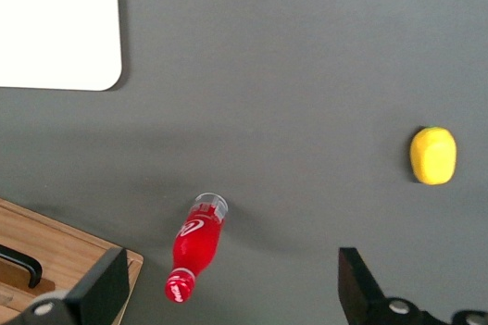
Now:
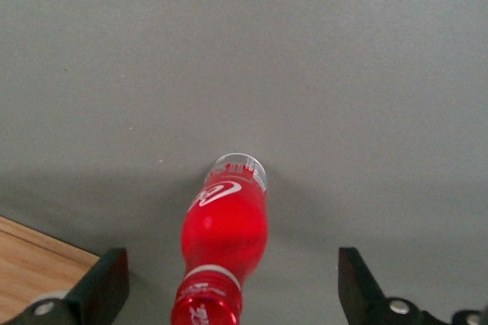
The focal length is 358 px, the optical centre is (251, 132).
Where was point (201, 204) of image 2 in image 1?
[181, 234]
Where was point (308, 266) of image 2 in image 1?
[256, 258]
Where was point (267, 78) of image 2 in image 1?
[226, 150]
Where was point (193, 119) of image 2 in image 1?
[183, 173]
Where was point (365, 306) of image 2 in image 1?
on the gripper
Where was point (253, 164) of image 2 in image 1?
[217, 201]
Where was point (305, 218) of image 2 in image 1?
[253, 230]
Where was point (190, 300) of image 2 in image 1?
[171, 283]
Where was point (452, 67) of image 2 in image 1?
[338, 143]
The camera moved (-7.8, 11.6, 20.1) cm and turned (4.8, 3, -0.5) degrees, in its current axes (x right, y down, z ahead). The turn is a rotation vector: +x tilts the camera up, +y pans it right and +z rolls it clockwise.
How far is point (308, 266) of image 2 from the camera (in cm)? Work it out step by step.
In image 1: (256, 258)
Lens distortion: small
With the camera's turn undone = (256, 258) rotated by (-4.8, -3, 0.5) degrees = (236, 293)
Disparity in x = 236 - 308 = -72 px
Pixels from centre = 236 - 251 = -15 px
Depth = (focal length * move right - pixels from centre * move ahead) / disparity = (358 * (-7.8) - (-15) * 20.1) / (-72) = (-2792.4 - (-301.5)) / (-72) = -2490.9 / (-72) = 34.6 cm
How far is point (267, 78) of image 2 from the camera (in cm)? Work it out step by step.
In image 1: (226, 150)
Lens distortion: small
With the camera's turn undone = (226, 150) rotated by (-4.8, -3, 0.5) degrees = (207, 180)
Disparity in y = 180 - 78 = 102 px
Pixels from centre = 180 - 132 = 48 px
Depth = (focal length * move down - pixels from centre * move ahead) / disparity = (358 * 11.6 - 48 * 20.1) / 102 = (4152.8 - 964.8) / 102 = 3188 / 102 = 31.3 cm
